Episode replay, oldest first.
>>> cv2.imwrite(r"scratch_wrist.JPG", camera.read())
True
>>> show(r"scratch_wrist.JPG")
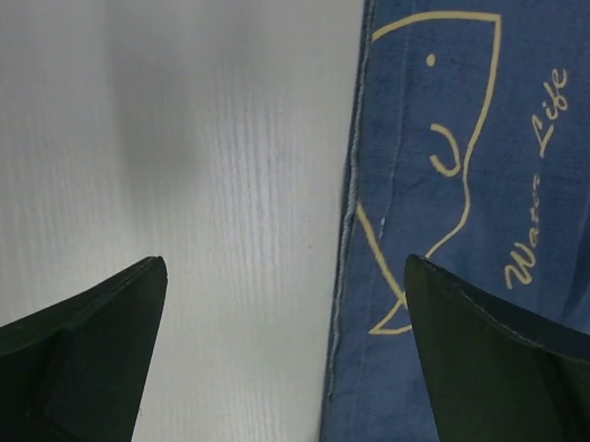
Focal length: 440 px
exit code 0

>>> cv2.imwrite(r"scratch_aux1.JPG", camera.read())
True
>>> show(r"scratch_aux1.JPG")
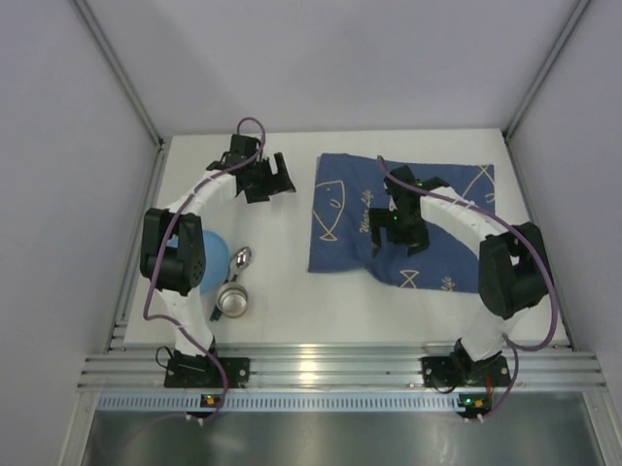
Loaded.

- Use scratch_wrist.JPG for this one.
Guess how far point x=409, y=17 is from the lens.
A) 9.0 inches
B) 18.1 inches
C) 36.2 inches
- A
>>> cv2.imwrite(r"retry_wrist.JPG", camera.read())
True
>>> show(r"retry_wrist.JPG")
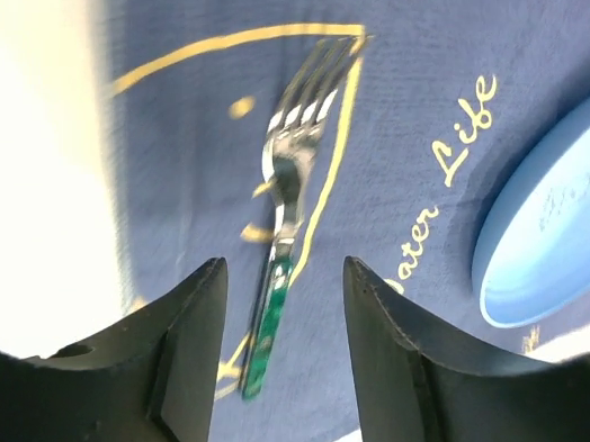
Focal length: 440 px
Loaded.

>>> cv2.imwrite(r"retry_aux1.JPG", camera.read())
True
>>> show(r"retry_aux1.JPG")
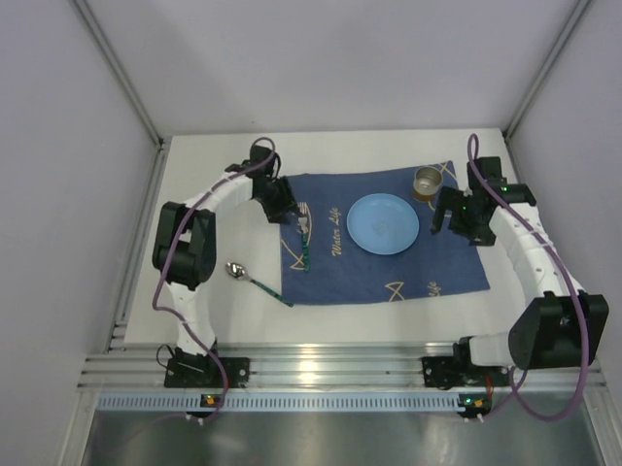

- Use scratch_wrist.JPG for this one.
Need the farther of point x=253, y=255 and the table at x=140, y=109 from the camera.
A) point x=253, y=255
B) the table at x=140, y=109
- A
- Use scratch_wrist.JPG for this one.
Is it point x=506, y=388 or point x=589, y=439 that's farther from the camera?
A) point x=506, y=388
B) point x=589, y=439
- A
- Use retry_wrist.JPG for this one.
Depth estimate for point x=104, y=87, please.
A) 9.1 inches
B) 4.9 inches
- B
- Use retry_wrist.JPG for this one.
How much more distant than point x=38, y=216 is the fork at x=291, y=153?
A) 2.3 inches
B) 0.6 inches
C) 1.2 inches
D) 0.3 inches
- C
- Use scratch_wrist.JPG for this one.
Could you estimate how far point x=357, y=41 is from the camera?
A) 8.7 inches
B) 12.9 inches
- A
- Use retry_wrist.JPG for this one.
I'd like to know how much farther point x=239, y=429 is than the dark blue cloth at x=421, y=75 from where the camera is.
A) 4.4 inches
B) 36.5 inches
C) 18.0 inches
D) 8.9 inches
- A
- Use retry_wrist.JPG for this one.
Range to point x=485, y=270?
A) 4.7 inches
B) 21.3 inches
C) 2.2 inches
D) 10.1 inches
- D
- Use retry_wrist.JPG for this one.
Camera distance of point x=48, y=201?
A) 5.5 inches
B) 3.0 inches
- A
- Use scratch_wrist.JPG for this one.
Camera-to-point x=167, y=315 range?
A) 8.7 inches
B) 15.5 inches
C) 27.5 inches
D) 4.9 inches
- A
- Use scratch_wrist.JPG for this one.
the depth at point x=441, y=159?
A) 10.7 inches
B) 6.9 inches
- A
